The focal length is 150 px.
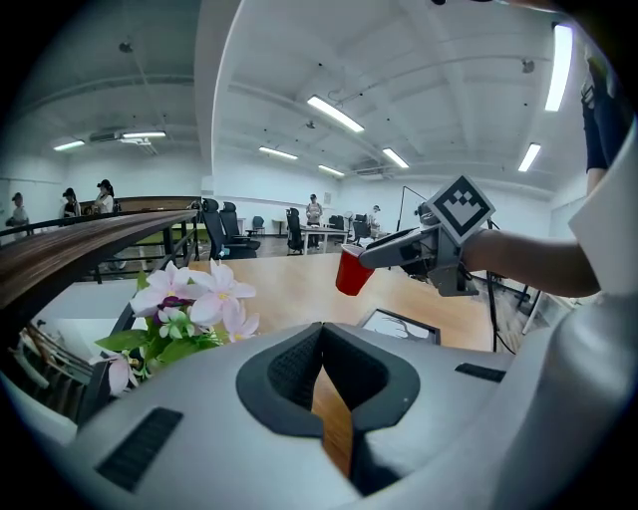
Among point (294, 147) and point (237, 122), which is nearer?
point (237, 122)

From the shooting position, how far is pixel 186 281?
5.42 inches

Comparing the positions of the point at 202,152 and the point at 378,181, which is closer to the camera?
the point at 202,152

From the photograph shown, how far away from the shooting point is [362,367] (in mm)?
64

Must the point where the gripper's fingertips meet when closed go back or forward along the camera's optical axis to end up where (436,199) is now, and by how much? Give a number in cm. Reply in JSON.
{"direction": "forward", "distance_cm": 3.3}

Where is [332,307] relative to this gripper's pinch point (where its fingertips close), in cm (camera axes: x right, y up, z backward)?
(3.2, -11.3, -32.6)

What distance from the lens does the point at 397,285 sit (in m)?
0.65

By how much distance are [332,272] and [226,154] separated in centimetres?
593.1

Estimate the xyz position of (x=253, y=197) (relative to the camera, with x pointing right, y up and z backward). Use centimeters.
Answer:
(-238.7, 199.1, -507.9)

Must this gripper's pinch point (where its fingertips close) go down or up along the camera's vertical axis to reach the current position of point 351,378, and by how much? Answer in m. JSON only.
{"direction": "down", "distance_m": 0.020}

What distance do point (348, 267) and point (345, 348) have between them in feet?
0.56

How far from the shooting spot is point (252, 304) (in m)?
0.39

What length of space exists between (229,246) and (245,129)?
3.96m

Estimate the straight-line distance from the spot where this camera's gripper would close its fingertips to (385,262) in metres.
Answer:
0.12

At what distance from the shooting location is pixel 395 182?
5082 millimetres

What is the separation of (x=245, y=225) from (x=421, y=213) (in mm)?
5801

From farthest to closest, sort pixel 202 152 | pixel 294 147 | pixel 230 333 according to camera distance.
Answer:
1. pixel 294 147
2. pixel 202 152
3. pixel 230 333

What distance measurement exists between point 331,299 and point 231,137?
5531mm

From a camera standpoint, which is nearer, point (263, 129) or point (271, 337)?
point (271, 337)

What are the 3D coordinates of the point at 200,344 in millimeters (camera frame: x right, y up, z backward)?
(-140, -110, -135)

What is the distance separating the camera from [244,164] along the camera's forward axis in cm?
462.5

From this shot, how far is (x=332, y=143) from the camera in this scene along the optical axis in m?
4.25

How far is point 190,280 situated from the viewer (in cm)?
14.0

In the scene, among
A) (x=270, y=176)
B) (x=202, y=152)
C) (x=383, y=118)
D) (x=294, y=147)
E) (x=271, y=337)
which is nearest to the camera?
(x=271, y=337)

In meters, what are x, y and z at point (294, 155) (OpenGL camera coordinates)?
(-0.820, 3.228, -4.511)

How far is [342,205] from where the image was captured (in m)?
6.33

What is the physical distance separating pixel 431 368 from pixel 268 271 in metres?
0.67
